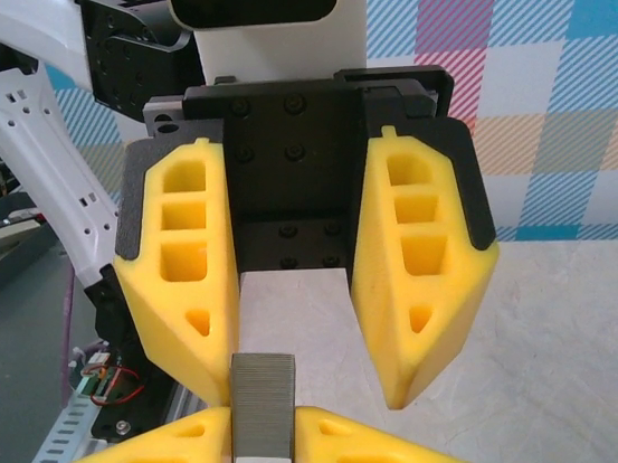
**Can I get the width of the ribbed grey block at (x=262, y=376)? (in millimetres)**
13 millimetres

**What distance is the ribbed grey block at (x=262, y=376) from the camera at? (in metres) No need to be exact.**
0.09 metres

